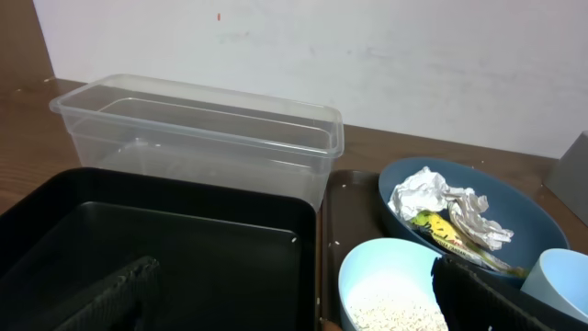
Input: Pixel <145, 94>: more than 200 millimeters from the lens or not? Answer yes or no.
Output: Yes.
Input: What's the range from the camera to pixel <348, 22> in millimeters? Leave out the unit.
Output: 528
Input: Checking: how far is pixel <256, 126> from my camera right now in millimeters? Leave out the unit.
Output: 433
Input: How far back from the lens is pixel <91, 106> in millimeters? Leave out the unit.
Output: 367
